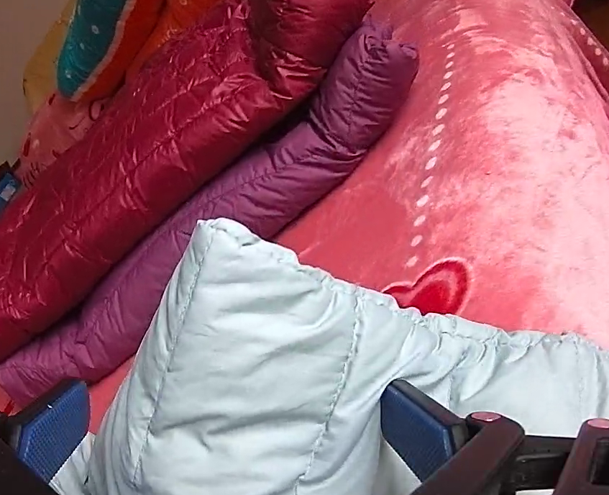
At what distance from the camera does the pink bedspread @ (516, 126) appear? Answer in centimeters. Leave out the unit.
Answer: 31.1
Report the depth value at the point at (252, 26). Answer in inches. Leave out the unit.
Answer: 16.2
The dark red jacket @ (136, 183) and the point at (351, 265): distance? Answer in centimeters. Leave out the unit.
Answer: 18.1
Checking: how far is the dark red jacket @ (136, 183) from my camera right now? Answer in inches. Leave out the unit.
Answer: 15.4
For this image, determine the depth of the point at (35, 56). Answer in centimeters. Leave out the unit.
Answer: 194.2
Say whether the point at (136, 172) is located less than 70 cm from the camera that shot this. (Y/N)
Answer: Y
